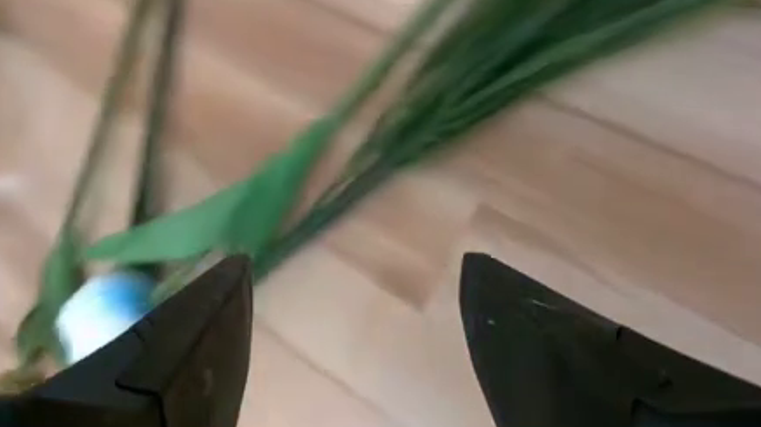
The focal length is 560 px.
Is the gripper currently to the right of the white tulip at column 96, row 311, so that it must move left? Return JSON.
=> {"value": true}
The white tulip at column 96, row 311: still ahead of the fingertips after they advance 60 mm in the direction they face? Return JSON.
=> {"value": true}
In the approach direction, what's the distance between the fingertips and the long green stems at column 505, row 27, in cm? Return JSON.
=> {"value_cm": 5.7}
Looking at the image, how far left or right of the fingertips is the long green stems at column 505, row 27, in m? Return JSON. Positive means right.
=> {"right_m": 0.042}
